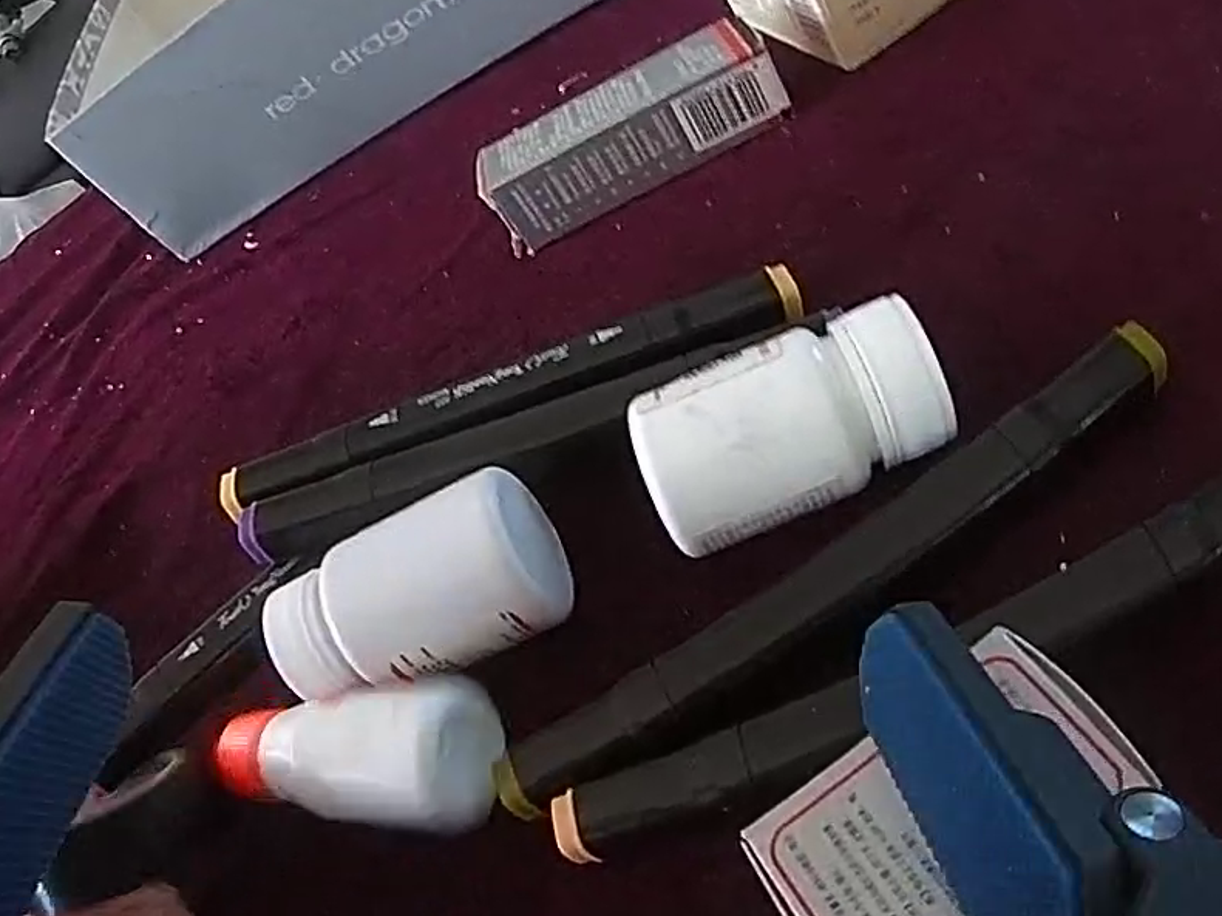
If a claw at its widest opening fit the slim silver box at (x=631, y=136) with no room to spare, could it pick up the grey open box at (x=383, y=20)?
No

After spinning the image a full circle, would the small white carton at (x=893, y=885) lie right or left of centre?
Right

The small orange-capped bottle at (x=368, y=754) would fall on which page of a book spread, left or right, if the image is printed mirrored?
Right

To photograph it on a seamless paper sweep, which of the grey open box at (x=383, y=20) or the slim silver box at (x=631, y=136) would need the shorter sheet?
The slim silver box

